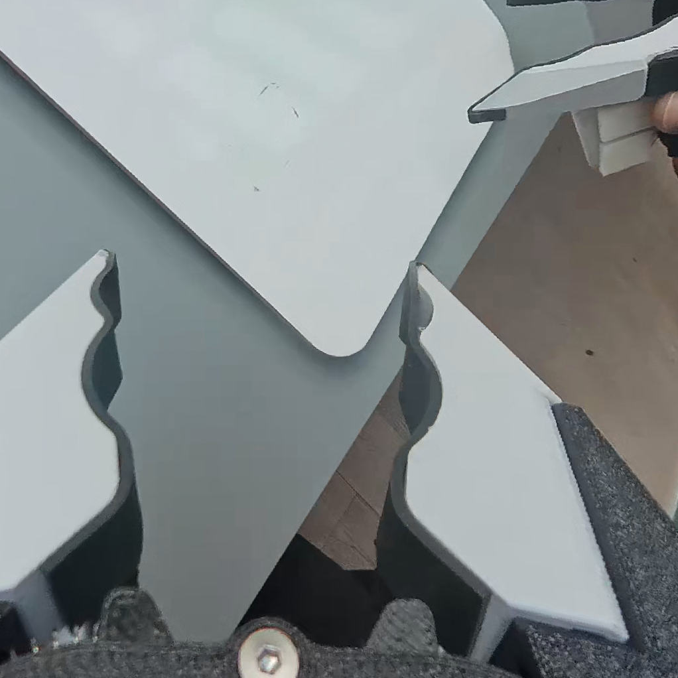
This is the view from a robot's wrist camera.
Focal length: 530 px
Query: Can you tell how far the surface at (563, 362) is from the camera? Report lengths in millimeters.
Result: 1597
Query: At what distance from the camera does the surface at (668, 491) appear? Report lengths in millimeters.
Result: 1818
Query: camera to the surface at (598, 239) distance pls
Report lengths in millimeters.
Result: 1776
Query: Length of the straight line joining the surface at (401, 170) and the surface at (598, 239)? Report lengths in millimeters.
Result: 1692
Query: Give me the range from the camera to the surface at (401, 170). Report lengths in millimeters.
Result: 273
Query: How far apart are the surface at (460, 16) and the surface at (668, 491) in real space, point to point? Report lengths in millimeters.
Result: 1867
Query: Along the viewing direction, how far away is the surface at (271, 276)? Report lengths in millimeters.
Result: 220
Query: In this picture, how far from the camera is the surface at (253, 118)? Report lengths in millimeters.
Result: 224
